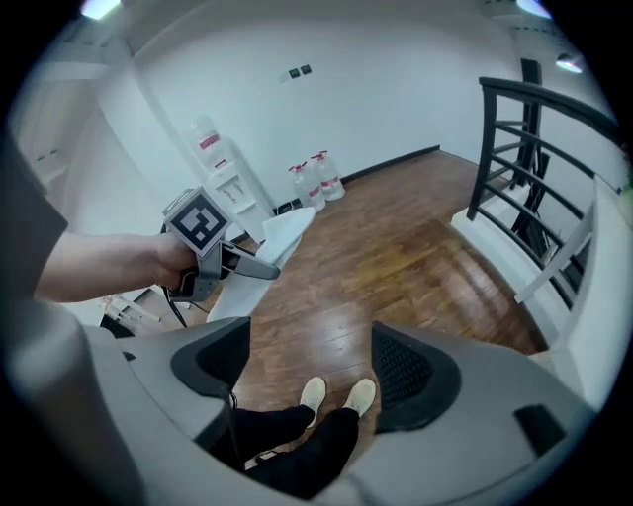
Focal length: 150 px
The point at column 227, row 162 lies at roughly 1149 mm from the camera.
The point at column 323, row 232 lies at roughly 1435 mm from the camera.
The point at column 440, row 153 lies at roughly 1739 mm from the camera.
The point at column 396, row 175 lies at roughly 1670 mm from the camera.
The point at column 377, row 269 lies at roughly 1015 mm from the camera.
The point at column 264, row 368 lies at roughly 829 mm from the camera.
